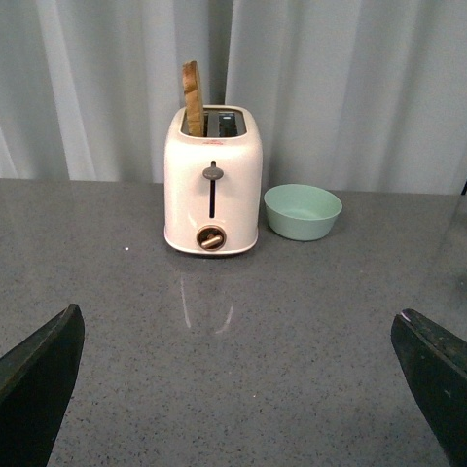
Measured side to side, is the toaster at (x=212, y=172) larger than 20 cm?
No.

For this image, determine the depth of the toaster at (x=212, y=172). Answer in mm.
Approximately 454 mm.

